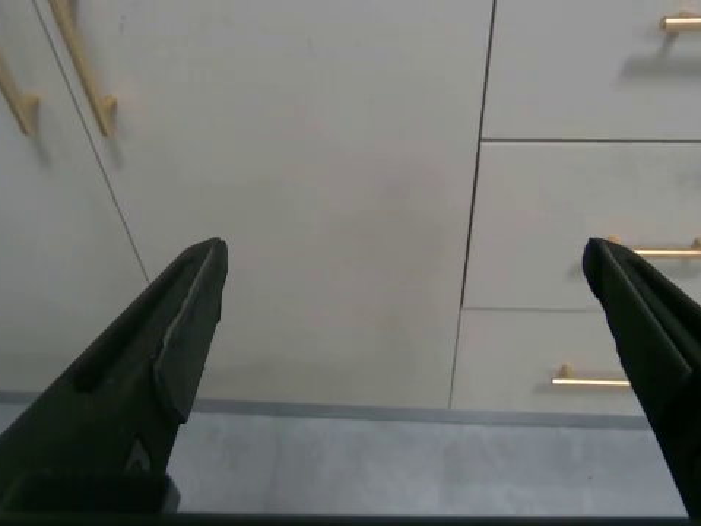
Depth of the drawers @ [609, 219] from the viewer in centimeters? Just the number.
Answer: 45.9
Along the viewing direction, how far away is the surface at [246, 211] in centimeters? Just the number.
Answer: 50.5
Estimate the distance that separates the surface at [246, 211] and the drawers @ [609, 219]. (Unit: centimeters) Just the number.
Answer: 36.7
What distance is the surface at [384, 200] from the camera at in centimeters? Just the number.
Answer: 47.5
How far away from the viewer does the surface at [196, 82] sit in centimeters? Just the number.
Answer: 43.0
When you look at this picture and think about how far things are from the camera, which would you say is nearer, the surface at [549, 119] or the surface at [544, 344]?
Answer: surface at [549, 119]
I want to know how far the surface at [249, 341] is from the camera. (Unit: centimeters) Just the number.
Answer: 62.8
The surface at [384, 200] is how far from the surface at [196, 82] in centimeters? Just the number.
Answer: 20.2
